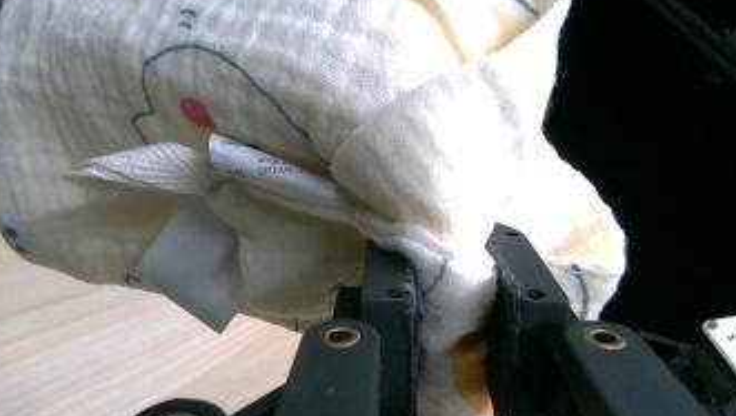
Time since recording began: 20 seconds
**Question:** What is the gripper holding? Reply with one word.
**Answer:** Cloth

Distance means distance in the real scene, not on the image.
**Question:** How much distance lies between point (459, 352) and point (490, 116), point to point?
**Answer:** Close to 0.04 m.

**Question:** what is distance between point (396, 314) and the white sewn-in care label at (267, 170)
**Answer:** Somewhere around 0.04 m.

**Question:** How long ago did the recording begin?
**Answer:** The recording began 20 seconds ago.

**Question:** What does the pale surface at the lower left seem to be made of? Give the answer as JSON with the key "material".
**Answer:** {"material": "wood"}

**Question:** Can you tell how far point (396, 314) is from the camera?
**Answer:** Roughly 0.08 m.

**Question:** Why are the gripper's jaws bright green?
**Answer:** They aren't green; they're black.

